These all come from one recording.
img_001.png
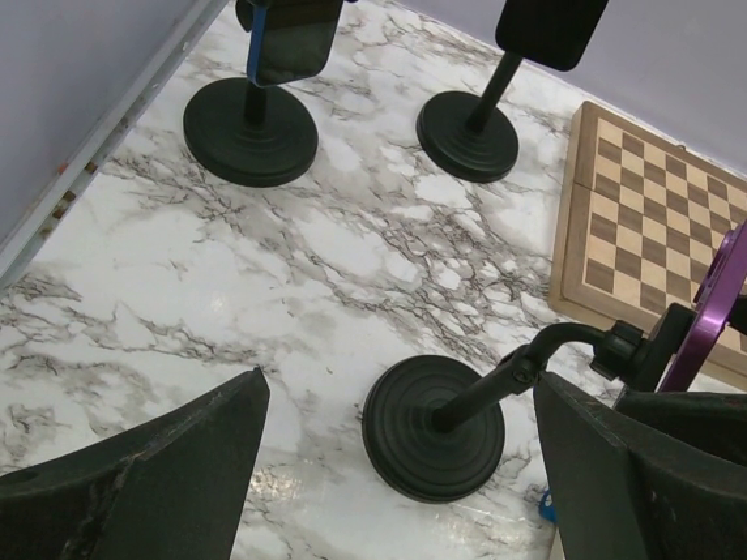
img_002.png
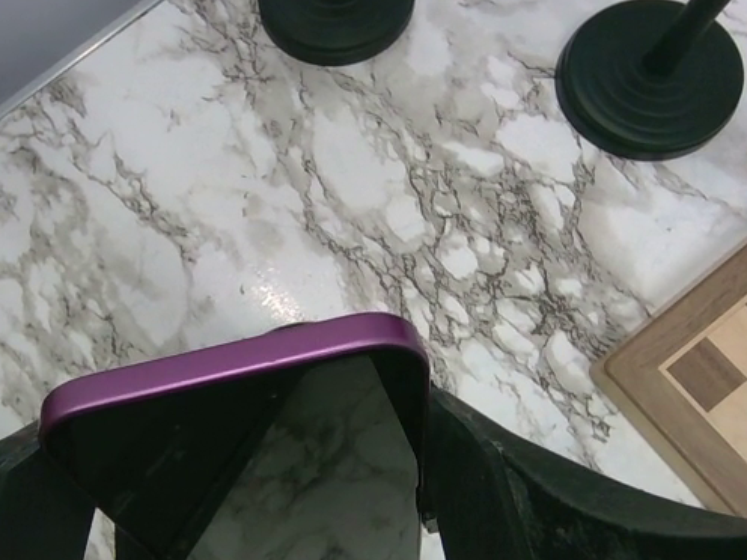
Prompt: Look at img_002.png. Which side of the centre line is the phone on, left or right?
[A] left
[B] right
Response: [A] left

